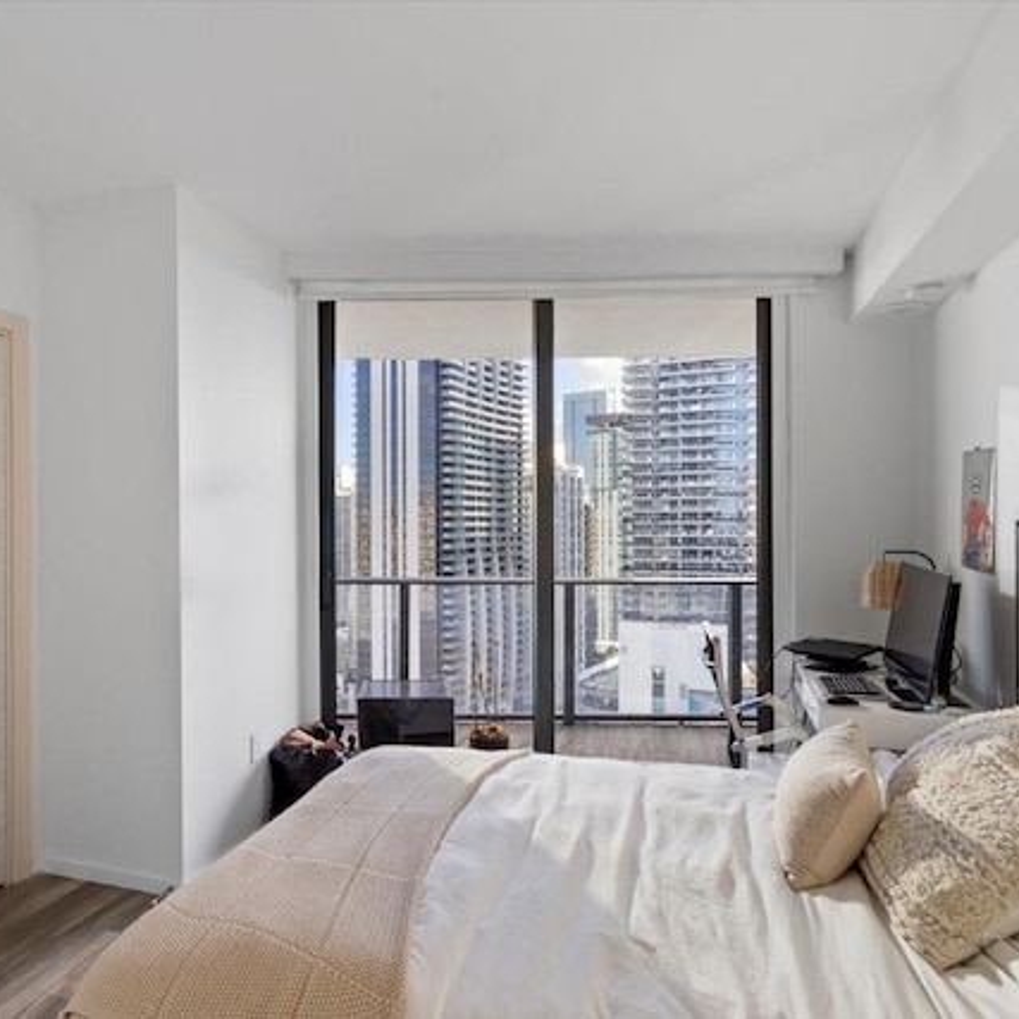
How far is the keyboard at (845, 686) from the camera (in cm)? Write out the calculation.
Opposite edges: (819, 685), (876, 684)
Physical size ~ 20.7 cm
Size in pixels = sqrt((876 - 819)**2 + (685 - 684)**2) = 57 px
Focal length ~ 800 px
Depth = focal length * physical size / size in pixels = 800 * 20.7 / 57 = 290.5 cm
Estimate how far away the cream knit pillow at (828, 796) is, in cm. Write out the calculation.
Opposite edges: (828, 727), (827, 885)
Physical size ~ 31.0 cm
Size in pixels = sqrt((828 - 827)**2 + (885 - 727)**2) = 158 px
Depth = focal length * physical size / size in pixels = 800 * 31.0 / 158 = 157.0 cm
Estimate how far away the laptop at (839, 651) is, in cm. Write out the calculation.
Opposite edges: (782, 646), (871, 658)
Physical size ~ 36.6 cm
Size in pixels = sqrt((871 - 782)**2 + (658 - 646)**2) = 90 px
Depth = focal length * physical size / size in pixels = 800 * 36.6 / 90 = 325.3 cm
